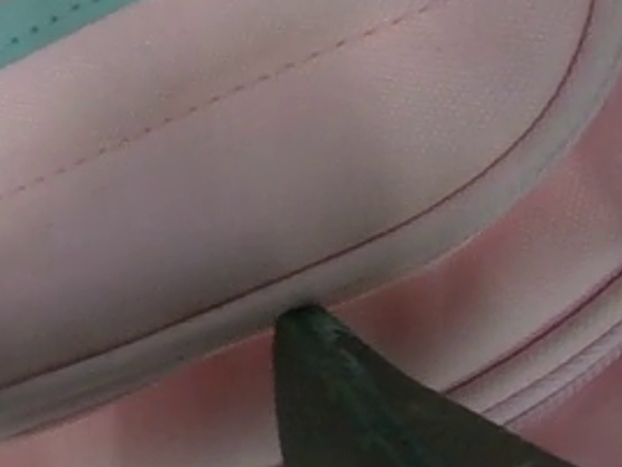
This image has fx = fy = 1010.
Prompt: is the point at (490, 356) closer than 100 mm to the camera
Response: no

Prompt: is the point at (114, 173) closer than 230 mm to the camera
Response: yes

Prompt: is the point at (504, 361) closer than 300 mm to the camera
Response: yes

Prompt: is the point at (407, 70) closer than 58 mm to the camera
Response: no

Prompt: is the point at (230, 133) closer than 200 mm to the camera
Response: yes

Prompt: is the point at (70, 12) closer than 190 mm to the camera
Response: yes

